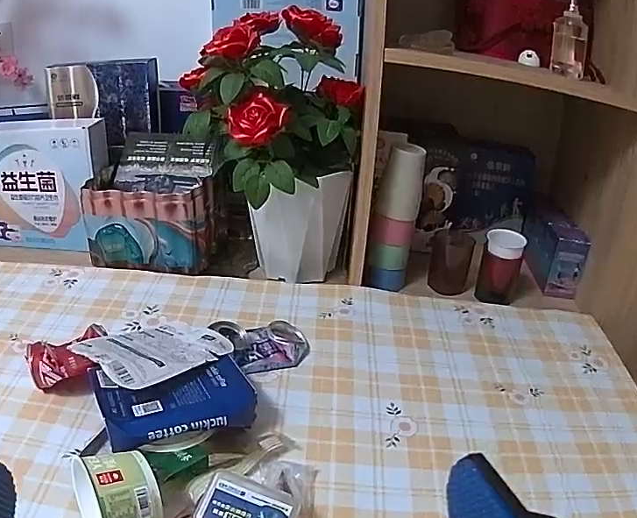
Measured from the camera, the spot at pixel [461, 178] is 100.3 centimeters away.
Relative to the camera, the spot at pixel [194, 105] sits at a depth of 97.9 centimeters.
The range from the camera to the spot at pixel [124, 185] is 88.2 centimeters.
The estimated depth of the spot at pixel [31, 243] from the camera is 91.6 centimeters.
